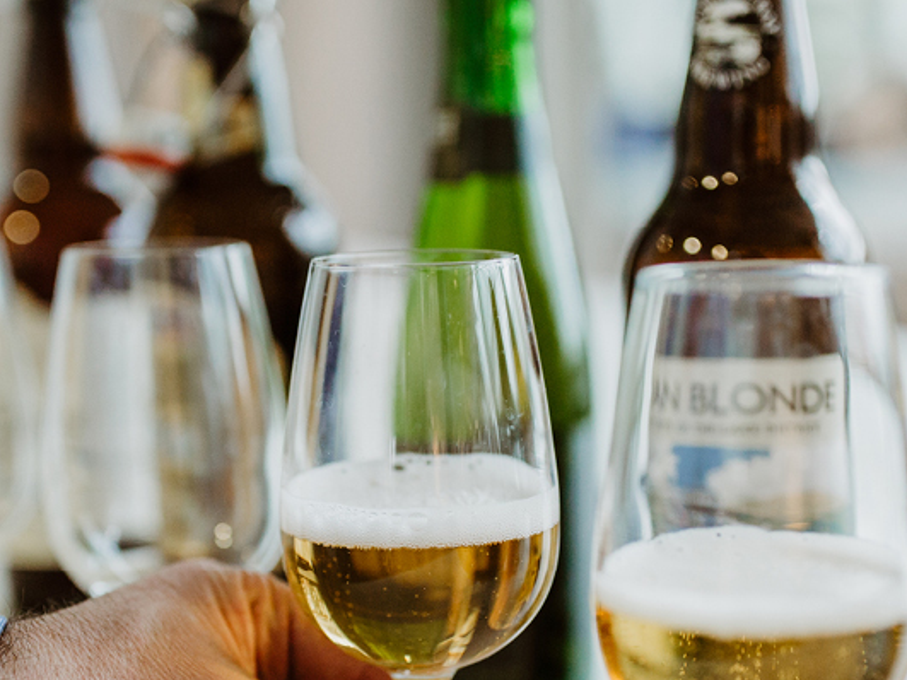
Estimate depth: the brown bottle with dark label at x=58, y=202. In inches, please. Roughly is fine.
The camera is 35 inches from the brown bottle with dark label at x=58, y=202.
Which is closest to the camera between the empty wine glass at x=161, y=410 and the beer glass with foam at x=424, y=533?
The beer glass with foam is the nearer one.
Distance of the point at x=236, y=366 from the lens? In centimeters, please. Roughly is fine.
I'd say 61 centimeters.
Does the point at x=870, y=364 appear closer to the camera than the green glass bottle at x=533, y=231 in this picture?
Yes
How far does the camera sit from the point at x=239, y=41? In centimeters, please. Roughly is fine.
Looks like 76 centimeters.
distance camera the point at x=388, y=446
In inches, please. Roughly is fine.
Estimated at 20 inches.
